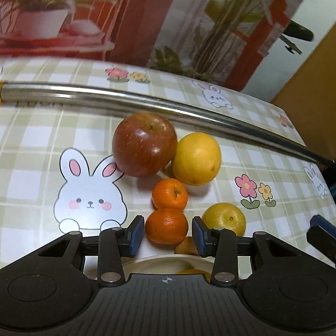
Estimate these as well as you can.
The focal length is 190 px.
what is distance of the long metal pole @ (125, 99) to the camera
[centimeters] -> 22.3 cm
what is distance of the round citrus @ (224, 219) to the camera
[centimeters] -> 15.8 cm
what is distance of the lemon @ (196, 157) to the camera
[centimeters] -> 17.7 cm
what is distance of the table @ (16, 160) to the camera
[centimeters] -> 15.1 cm
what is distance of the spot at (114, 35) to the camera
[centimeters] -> 39.6 cm
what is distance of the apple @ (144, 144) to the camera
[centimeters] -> 16.0 cm
